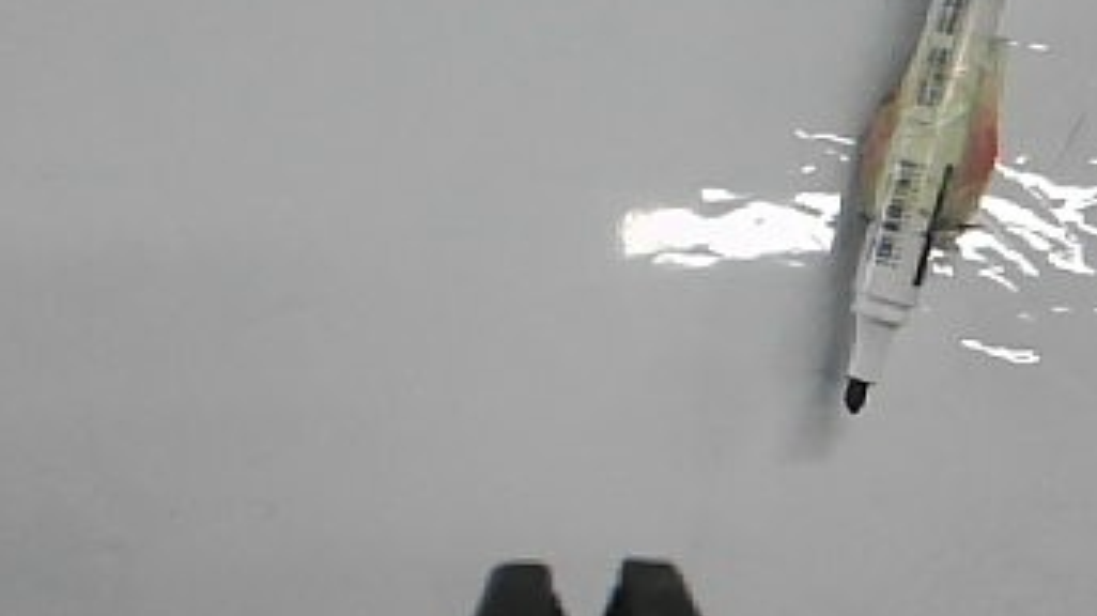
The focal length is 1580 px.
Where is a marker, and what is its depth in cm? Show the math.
Pixel: (935, 101)
Endpoints: (897, 100), (972, 119)
Apparent size = √((972 - 897)² + (119 - 100)²) = 77 px
Real size ≈ 1.6 cm
Depth = focal length · real size / apparent size = 1580 · 1.6 / 77 = 32.8 cm
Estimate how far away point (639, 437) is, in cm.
36.2
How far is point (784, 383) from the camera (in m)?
0.364
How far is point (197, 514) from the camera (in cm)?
35.7
